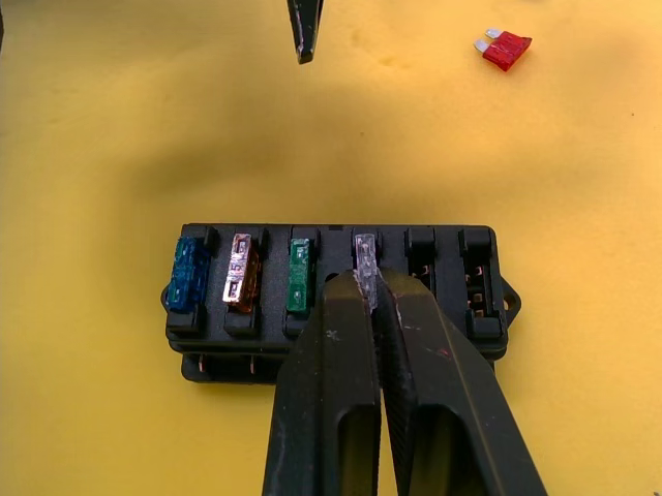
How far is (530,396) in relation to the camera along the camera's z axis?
0.413ft

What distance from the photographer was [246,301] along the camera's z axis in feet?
0.377

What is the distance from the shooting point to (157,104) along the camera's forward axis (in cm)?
17.1

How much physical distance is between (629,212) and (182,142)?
17.2 centimetres

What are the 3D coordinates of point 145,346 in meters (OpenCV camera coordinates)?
(-0.061, 0.034, 0.135)

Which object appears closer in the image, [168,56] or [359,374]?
[359,374]

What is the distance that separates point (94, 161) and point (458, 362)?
0.158m

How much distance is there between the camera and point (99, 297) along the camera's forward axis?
0.462 ft

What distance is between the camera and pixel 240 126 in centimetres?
16.6

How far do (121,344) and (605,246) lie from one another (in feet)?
0.556

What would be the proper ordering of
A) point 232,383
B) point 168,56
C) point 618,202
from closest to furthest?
point 232,383
point 618,202
point 168,56

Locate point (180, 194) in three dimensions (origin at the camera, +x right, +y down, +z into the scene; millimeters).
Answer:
(-57, -19, 155)

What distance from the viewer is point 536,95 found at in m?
0.169

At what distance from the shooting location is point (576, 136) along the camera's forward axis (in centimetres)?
16.1

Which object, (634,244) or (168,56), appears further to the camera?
(168,56)

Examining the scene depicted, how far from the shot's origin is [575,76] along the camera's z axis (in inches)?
6.76

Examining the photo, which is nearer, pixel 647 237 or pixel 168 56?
pixel 647 237

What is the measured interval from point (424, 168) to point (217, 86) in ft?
0.307

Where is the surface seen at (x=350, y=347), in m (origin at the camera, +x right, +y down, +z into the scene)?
(0.003, 0.017, 0.067)

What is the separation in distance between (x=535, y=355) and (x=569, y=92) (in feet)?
0.365

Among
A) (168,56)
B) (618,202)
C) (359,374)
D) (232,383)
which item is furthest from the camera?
(168,56)

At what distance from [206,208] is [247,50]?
0.256ft

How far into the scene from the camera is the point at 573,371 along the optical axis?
0.128 metres
